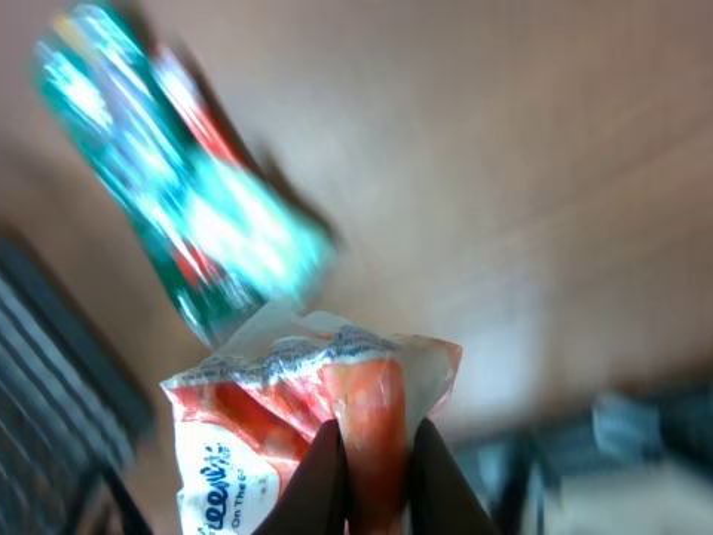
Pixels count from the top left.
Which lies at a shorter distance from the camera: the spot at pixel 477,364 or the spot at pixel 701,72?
The spot at pixel 701,72
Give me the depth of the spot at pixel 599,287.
Approx. 306 millimeters
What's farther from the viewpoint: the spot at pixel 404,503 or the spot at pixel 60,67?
The spot at pixel 60,67
